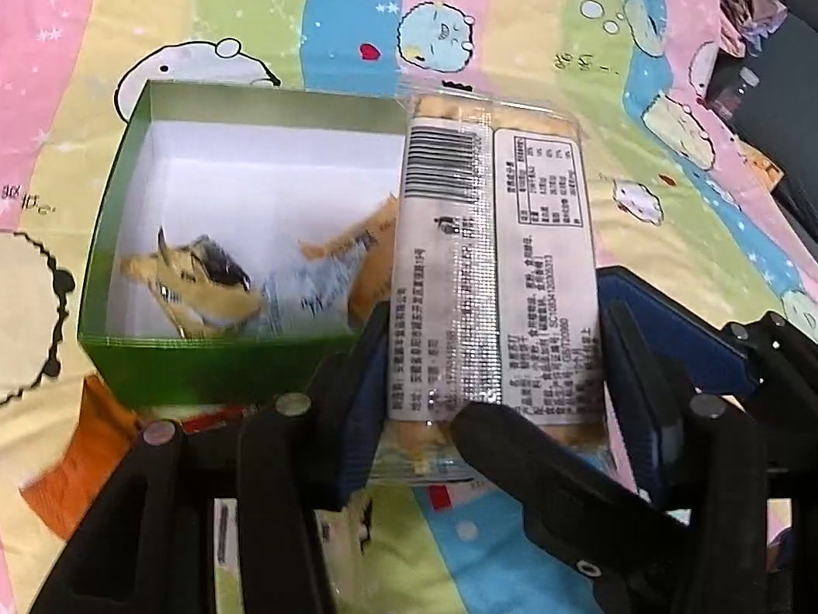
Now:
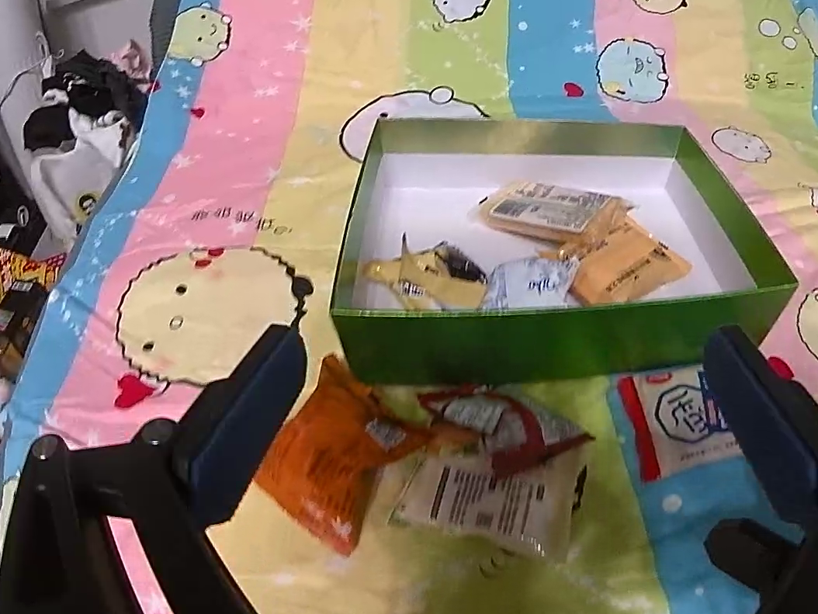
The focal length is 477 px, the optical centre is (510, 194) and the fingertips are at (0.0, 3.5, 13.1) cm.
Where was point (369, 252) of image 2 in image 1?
[128, 242]
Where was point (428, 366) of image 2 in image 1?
[192, 386]
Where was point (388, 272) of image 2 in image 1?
[146, 270]
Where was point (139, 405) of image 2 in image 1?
out of view
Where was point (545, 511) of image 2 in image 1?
[334, 549]
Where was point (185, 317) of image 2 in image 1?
out of view
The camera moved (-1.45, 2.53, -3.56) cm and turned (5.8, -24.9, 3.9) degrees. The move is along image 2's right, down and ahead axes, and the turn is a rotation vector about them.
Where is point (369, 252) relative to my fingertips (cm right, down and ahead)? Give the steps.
In image 1: (128, 242)
Lens distortion: too large to triangulate
Depth ≈ 31.3 cm
Right of the camera ≈ -9.7 cm
Down from the camera ≈ 4.0 cm
Offset = (right, down, depth) − fingertips = (-9.7, 4.0, 31.3) − (0.0, 3.5, 13.1) = (-9.7, 0.5, 18.2) cm
If I closed now, would that point be between the fingertips? no
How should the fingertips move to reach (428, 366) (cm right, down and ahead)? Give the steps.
In image 1: (192, 386)
Lens distortion: too large to triangulate
Depth ≈ 24.4 cm
Right of the camera ≈ -4.4 cm
Down from the camera ≈ 9.3 cm
Offset = (right, down, depth) − fingertips = (-4.4, 9.3, 24.4) − (0.0, 3.5, 13.1) = (-4.4, 5.8, 11.3) cm
If I closed now, would that point be between the fingertips? no
